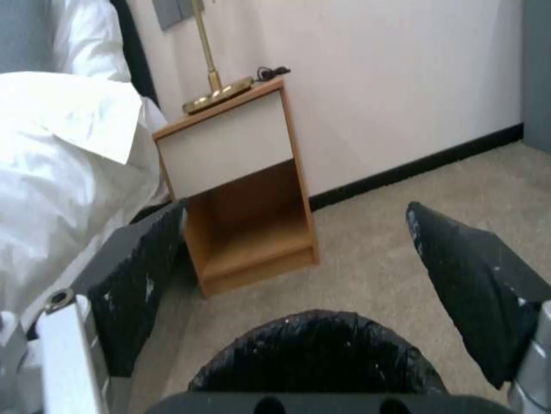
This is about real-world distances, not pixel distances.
| the spot at pixel <199, 155> / the spot at pixel <523, 112> distance | 1128 millimetres |
| the spot at pixel <523, 112> z distance from camera | 993 millimetres |
| measured depth of the spot at pixel <332, 100> | 1046 millimetres |
